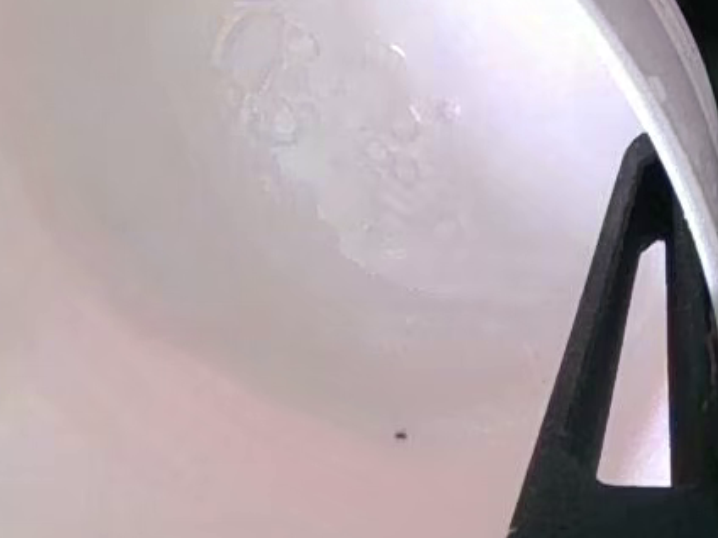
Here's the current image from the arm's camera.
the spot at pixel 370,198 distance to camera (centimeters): 19.0
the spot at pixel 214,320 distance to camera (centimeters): 20.2
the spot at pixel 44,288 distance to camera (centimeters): 19.9
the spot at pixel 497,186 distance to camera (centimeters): 17.8
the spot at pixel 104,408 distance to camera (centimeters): 19.8
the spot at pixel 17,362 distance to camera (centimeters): 19.5
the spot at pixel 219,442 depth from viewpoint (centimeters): 19.8
